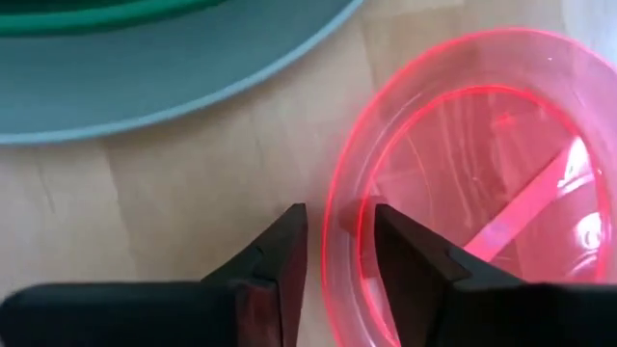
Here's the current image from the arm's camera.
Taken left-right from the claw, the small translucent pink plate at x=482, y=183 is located 2.4 in to the right.
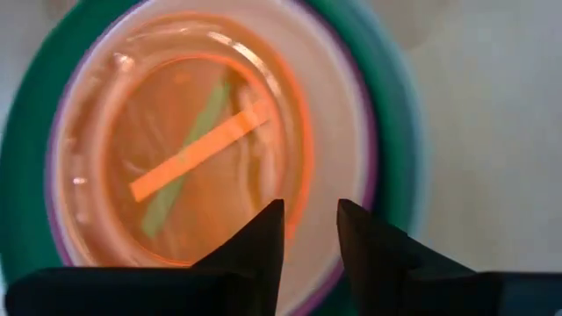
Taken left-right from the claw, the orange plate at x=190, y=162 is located 2.4 in to the left.
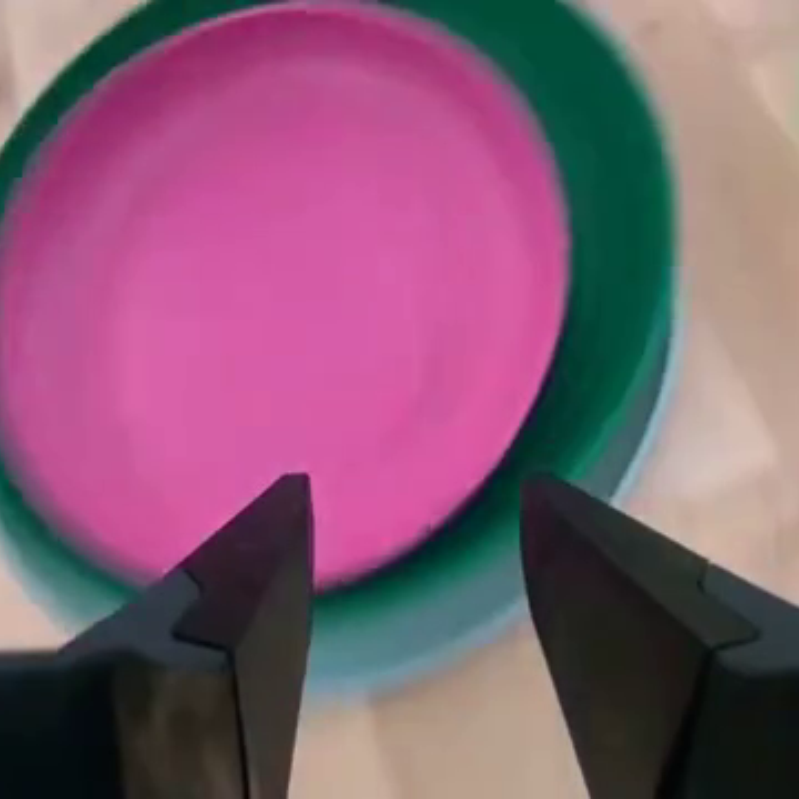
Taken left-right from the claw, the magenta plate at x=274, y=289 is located 1.3 in to the left.
